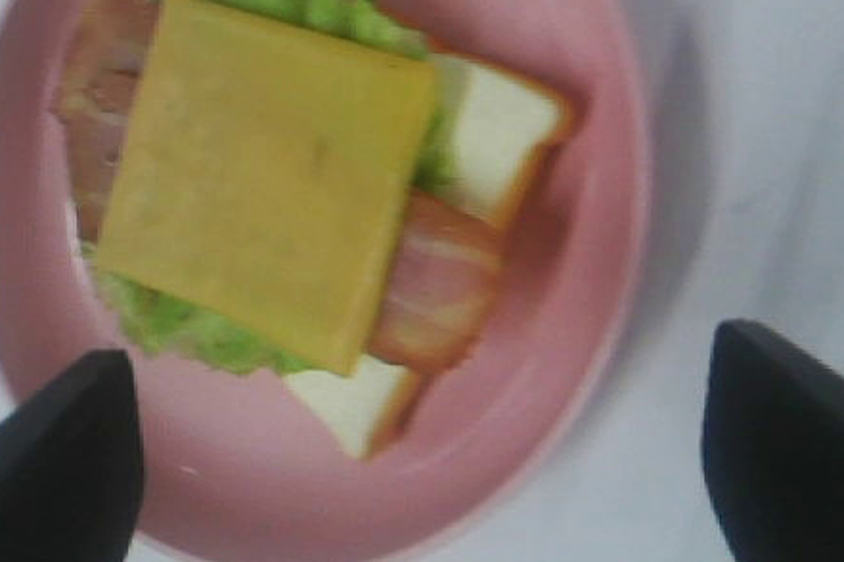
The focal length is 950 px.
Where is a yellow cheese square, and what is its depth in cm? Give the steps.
Position in the image: (274, 142)
Opposite edges: (225, 315), (305, 29)
Apparent size = √((305 − 225)² + (315 − 29)²) = 297 px
Actual size ≈ 7.6 cm
Depth = focal length × actual size ÷ apparent size = 950 × 7.6 ÷ 297 = 24.3 cm
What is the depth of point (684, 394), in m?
0.247
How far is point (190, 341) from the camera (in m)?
0.264
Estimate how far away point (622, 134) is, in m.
0.229
